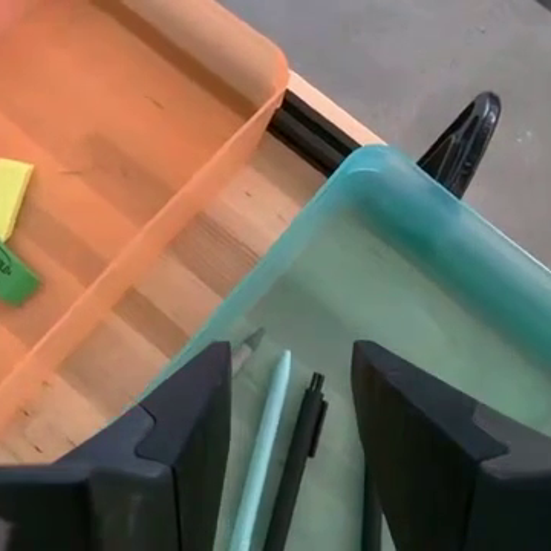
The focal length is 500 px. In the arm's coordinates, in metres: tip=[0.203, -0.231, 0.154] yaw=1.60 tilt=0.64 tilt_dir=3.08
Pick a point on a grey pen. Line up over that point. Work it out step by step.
Grey pen: at (247, 346)
Spot straight below the gripper: (251, 395)
Offset right in the image ~ -0.002 m
Offset up in the image ~ 0.025 m
Image right, in the arm's axes = (cos(yaw), sin(yaw)) = (cos(1.60), sin(1.60)) = (-0.029, 1.000)
Image up, in the arm's axes = (-sin(yaw), cos(yaw)) = (-1.000, -0.029)
Move = offset right * image right + offset up * image up = -0.002 * (-0.029, 1.000) + 0.025 * (-1.000, -0.029) = (-0.025, -0.003) m
Target = tip + move = (0.203, -0.231) + (-0.025, -0.003) = (0.178, -0.234) m
Distance to move = sqrt((-0.025)**2 + (-0.003)**2) = 0.025 m
Lined up before the move (within 0.02 m)? 0.025 >= 0.02, so no
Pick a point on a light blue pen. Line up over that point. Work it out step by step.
Light blue pen: at (244, 528)
Spot straight below the gripper: (251, 395)
Offset right in the image ~ -0.004 m
Offset up in the image ~ -0.066 m
Image right, in the arm's axes = (cos(yaw), sin(yaw)) = (cos(1.60), sin(1.60)) = (-0.029, 1.000)
Image up, in the arm's axes = (-sin(yaw), cos(yaw)) = (-1.000, -0.029)
Move = offset right * image right + offset up * image up = -0.004 * (-0.029, 1.000) + (-0.066) * (-1.000, -0.029) = (0.066, -0.002) m
Target = tip + move = (0.203, -0.231) + (0.066, -0.002) = (0.269, -0.233) m
Distance to move = sqrt(0.066**2 + (-0.002)**2) = 0.066 m
Lined up before the move (within 0.02 m)? 0.066 >= 0.02, so no
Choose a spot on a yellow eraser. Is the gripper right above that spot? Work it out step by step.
Yellow eraser: at (2, 198)
Spot straight below the gripper: (251, 395)
Offset right in the image ~ -0.139 m
Offset up in the image ~ 0.104 m
Image right, in the arm's axes = (cos(yaw), sin(yaw)) = (cos(1.60), sin(1.60)) = (-0.029, 1.000)
Image up, in the arm's axes = (-sin(yaw), cos(yaw)) = (-1.000, -0.029)
Move = offset right * image right + offset up * image up = -0.139 * (-0.029, 1.000) + 0.104 * (-1.000, -0.029) = (-0.100, -0.142) m
Target = tip + move = (0.203, -0.231) + (-0.100, -0.142) = (0.103, -0.373) m
Distance to move = sqrt((-0.100)**2 + (-0.142)**2) = 0.174 m
Lined up (within 0.02 m)? 0.174 >= 0.02, so no
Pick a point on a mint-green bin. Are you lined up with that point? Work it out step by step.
Mint-green bin: at (389, 270)
Spot straight below the gripper: (251, 395)
Offset right in the image ~ 0.081 m
Offset up in the image ~ 0.071 m
Image right, in the arm's axes = (cos(yaw), sin(yaw)) = (cos(1.60), sin(1.60)) = (-0.029, 1.000)
Image up, in the arm's axes = (-sin(yaw), cos(yaw)) = (-1.000, -0.029)
Move = offset right * image right + offset up * image up = 0.081 * (-0.029, 1.000) + 0.071 * (-1.000, -0.029) = (-0.073, 0.079) m
Target = tip + move = (0.203, -0.231) + (-0.073, 0.079) = (0.130, -0.152) m
Distance to move = sqrt((-0.073)**2 + 0.079**2) = 0.108 m
Lined up (within 0.02 m)? 0.108 >= 0.02, so no
